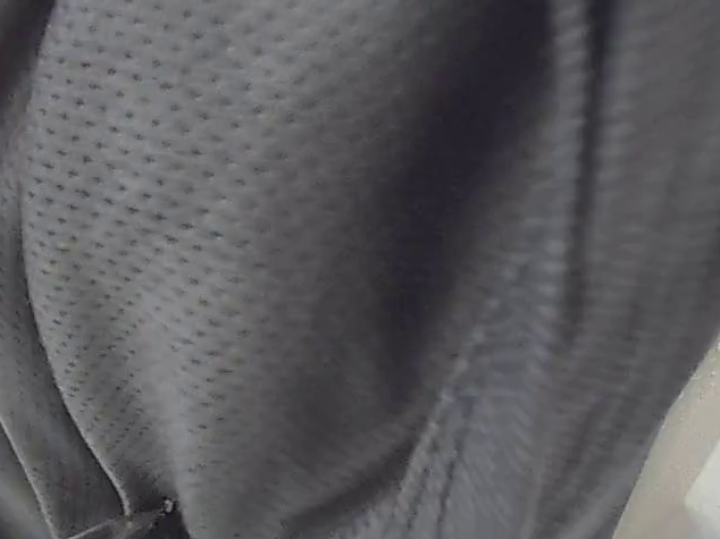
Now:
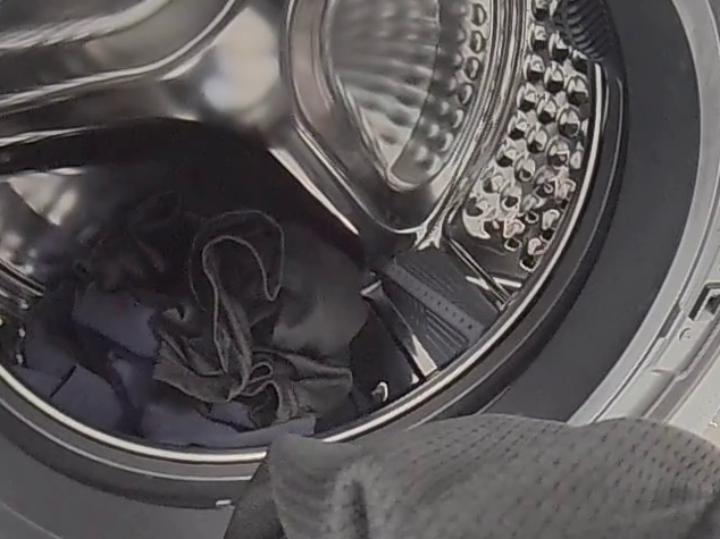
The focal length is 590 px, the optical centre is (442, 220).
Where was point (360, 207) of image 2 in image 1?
hidden
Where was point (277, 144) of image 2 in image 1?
hidden
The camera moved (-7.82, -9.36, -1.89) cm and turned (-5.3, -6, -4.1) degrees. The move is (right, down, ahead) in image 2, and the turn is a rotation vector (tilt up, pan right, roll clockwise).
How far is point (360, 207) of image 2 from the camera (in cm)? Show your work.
Match in image 1: hidden, so can't triangulate
Depth by eye ≈ 51.2 cm
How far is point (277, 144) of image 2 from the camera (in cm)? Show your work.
Match in image 1: hidden, so can't triangulate
Depth by eye ≈ 44.0 cm
